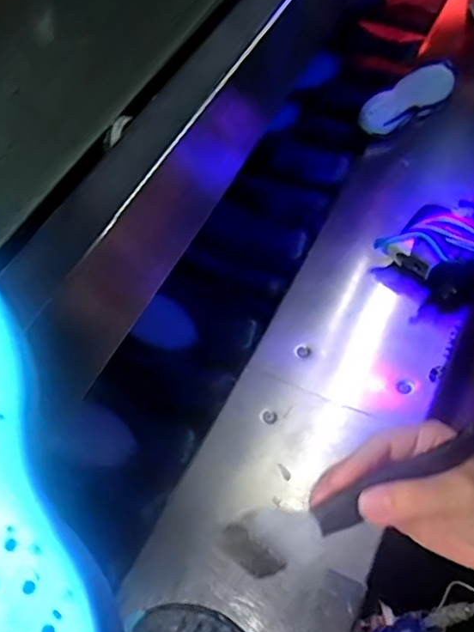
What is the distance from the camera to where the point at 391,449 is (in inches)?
12.91

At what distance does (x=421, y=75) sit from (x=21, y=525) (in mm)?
1098

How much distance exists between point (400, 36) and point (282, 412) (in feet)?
3.52

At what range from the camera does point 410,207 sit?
1.02 m

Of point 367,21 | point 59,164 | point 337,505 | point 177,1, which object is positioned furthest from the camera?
point 367,21

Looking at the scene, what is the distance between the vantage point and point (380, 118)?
1.12 meters

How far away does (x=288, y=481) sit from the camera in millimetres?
712

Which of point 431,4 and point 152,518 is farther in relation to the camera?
point 431,4

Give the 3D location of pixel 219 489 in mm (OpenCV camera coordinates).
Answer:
(-20, 202, 714)

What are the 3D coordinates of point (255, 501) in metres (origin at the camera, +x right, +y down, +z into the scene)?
(0.021, 0.209, 0.693)

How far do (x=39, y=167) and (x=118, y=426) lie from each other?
40.5 cm

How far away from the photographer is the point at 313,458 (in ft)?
2.38

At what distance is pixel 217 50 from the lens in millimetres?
493

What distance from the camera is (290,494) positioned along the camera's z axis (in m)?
0.70

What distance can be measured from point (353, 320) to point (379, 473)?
0.57m

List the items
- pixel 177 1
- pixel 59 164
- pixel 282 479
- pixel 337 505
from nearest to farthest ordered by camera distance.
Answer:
pixel 337 505, pixel 59 164, pixel 177 1, pixel 282 479

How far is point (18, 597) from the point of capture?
26.7 centimetres

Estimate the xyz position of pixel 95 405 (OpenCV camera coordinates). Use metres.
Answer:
(-0.175, 0.112, 0.770)

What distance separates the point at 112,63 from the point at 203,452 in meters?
0.44

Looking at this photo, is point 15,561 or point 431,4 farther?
point 431,4

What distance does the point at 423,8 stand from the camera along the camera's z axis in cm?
153.2

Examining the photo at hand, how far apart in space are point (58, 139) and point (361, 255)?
22.09 inches

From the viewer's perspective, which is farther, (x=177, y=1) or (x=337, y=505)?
(x=177, y=1)
